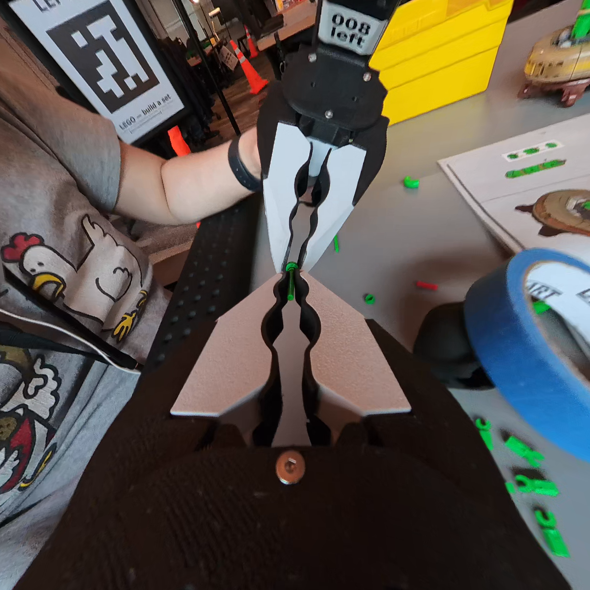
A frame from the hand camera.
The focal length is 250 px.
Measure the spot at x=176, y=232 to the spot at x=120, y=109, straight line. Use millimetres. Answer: 1504 millimetres
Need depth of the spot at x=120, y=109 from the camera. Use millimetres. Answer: 621 millimetres
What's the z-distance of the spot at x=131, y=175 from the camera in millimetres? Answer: 341 millimetres
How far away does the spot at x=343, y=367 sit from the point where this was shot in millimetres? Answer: 77 millimetres
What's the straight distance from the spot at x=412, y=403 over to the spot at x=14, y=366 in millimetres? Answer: 279 millimetres
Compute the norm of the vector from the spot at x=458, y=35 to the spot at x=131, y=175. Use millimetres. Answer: 462 millimetres
